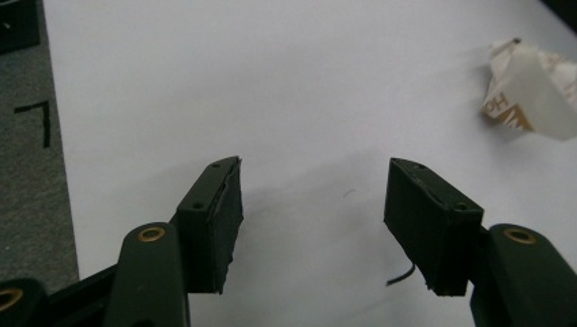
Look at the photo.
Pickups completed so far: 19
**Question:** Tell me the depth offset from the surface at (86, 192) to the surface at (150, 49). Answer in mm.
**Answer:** 25 mm

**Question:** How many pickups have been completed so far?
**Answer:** 19 pickups

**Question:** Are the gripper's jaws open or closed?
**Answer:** Open

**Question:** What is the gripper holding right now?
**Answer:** Nothing

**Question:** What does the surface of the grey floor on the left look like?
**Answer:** Speckled, like carpet

